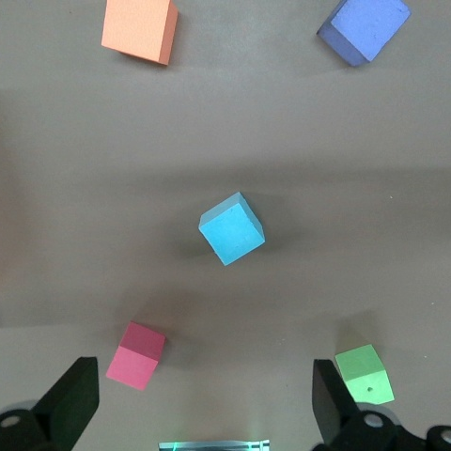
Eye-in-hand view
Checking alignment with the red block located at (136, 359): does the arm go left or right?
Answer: Left.
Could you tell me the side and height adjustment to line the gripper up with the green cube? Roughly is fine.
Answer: 200 mm right, 176 mm down.
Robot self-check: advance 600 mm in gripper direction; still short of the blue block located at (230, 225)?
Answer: No.
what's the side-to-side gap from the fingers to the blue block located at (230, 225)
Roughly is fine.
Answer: 10 mm right.
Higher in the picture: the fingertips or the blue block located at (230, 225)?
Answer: The blue block located at (230, 225).
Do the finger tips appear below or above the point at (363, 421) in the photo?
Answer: Above.
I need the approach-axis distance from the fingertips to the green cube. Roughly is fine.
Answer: About 338 mm.
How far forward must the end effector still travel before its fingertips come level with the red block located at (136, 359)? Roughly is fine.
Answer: About 330 mm.
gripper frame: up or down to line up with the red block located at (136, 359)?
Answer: Down.
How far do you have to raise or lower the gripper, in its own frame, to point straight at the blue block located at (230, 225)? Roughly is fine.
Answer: 42 mm up.
